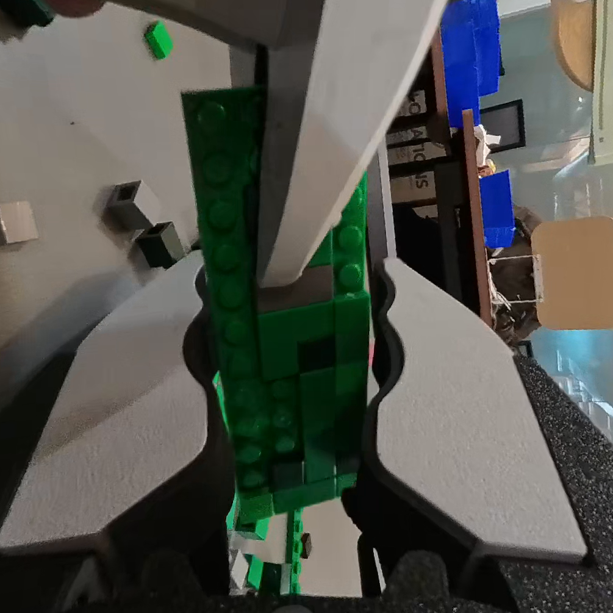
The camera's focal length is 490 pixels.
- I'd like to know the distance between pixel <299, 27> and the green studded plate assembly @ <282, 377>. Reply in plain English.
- A straight line from pixel <299, 27> to the green studded plate assembly @ <282, 377> would be 66 millimetres long.
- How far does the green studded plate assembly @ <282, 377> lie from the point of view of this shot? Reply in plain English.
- The camera sees the green studded plate assembly @ <282, 377> at a depth of 102 millimetres.
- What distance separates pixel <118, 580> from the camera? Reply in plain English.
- The picture puts pixel <118, 580> at a depth of 65 millimetres.
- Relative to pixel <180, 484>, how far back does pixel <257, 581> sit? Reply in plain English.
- Along the depth axis, pixel <257, 581> lies beyond pixel <180, 484> by 100 millimetres.
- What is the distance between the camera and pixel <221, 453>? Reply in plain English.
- Along the camera's viewing axis, pixel <221, 453> is 76 millimetres out.
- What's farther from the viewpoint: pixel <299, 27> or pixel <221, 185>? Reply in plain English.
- Out of pixel <299, 27> and pixel <221, 185>, the one further from the camera is pixel <221, 185>.
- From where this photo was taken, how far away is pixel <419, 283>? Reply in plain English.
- Pixel <419, 283> sits 113 millimetres from the camera.
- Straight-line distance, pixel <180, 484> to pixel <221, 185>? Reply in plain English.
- Measured in 3D, the distance from pixel <180, 484> to pixel <221, 185> is 49 millimetres.
